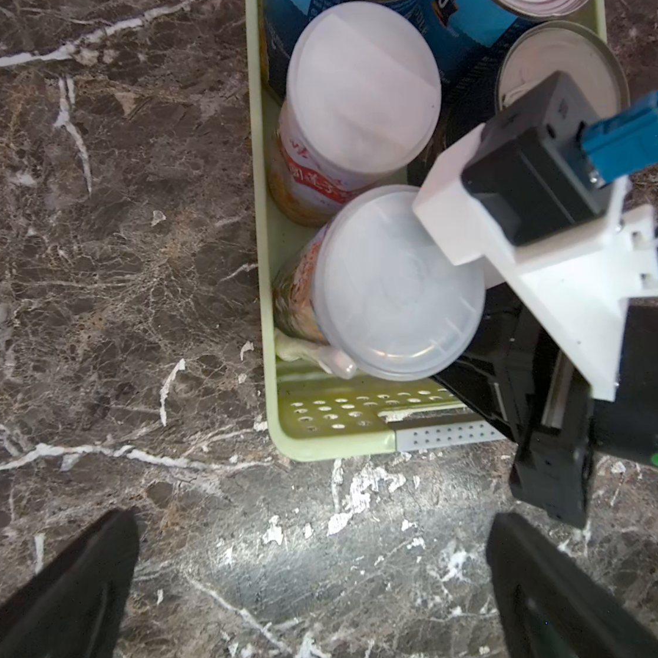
remaining stroke from the gripper tips to the leaning white-lidded can at x=396, y=279 - 6.7 cm
the leaning white-lidded can at x=396, y=279 left-right offset from the gripper axis - 3.0 cm right
measured fingertip distance to the light-green perforated plastic basket at x=334, y=412 - 14.2 cm
vertical error from the gripper axis to the leaning white-lidded can at x=396, y=279, wrist view - 3.4 cm up
